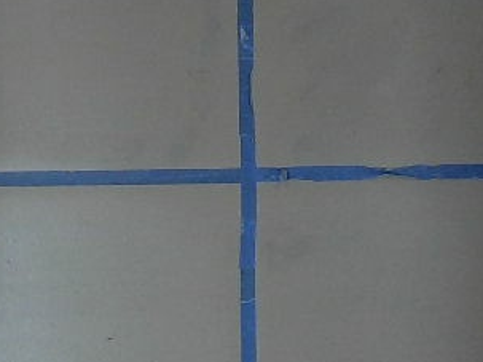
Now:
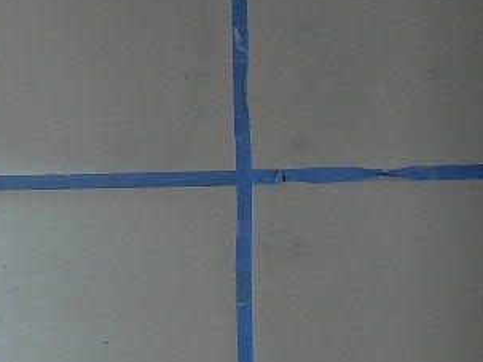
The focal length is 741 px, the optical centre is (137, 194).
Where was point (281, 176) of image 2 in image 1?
[285, 174]
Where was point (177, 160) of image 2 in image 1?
[182, 157]
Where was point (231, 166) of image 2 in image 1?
[236, 164]
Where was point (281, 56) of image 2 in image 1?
[286, 55]
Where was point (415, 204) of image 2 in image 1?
[419, 203]
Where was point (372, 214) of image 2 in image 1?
[376, 213]
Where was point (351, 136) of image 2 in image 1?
[355, 135]
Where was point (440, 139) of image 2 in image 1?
[444, 138]
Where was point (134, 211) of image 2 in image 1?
[139, 208]
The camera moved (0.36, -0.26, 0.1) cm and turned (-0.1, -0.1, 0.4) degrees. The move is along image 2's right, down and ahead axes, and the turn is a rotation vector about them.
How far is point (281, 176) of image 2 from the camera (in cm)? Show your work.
Match in image 1: (285, 174)
Lens distortion: small
Without the rotation = (285, 174) rotated by (0.1, 0.1, -0.4) degrees = (286, 172)
Parallax in x = 286 − 281 = 5 px, too small to triangulate
Estimated depth ≈ 49.2 cm
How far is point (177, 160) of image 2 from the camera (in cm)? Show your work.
Match in image 1: (182, 157)
Lens distortion: small
Without the rotation = (182, 157) rotated by (0.1, 0.1, -0.4) degrees = (183, 155)
Parallax in x = 183 − 177 = 6 px, too small to triangulate
Estimated depth ≈ 49.4 cm
